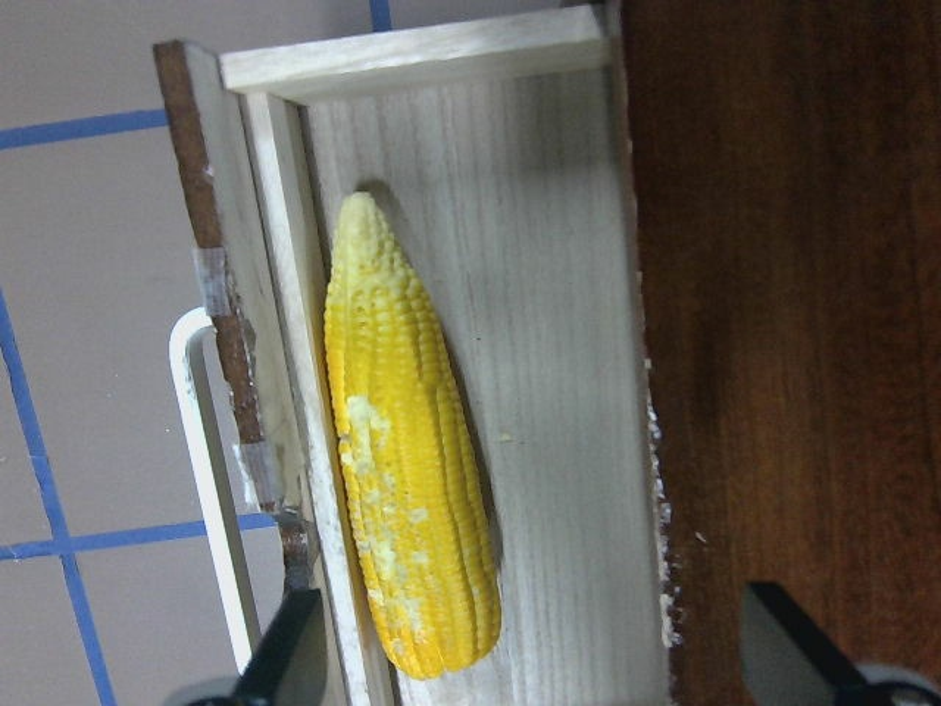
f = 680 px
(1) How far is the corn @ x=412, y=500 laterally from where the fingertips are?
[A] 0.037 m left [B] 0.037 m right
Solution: [A]
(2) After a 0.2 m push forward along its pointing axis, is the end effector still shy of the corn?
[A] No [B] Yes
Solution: [A]
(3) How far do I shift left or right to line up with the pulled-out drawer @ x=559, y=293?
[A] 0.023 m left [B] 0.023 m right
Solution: [B]
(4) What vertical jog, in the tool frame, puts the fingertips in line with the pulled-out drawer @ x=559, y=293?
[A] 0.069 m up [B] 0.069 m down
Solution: [A]
